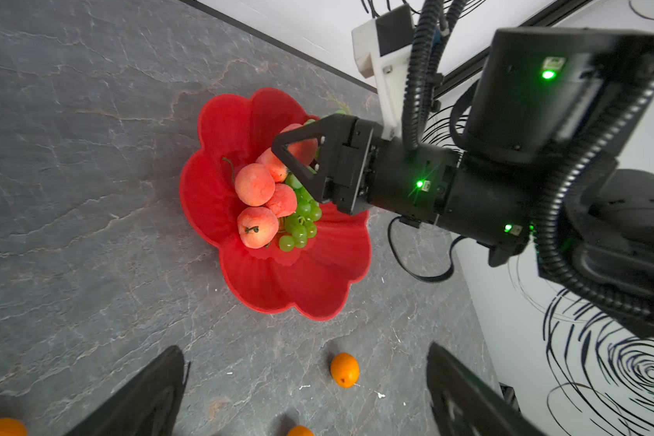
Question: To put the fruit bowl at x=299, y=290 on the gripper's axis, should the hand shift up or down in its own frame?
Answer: The gripper should go down.

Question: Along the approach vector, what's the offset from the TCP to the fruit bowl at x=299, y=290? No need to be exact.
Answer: Close to 15 centimeters.

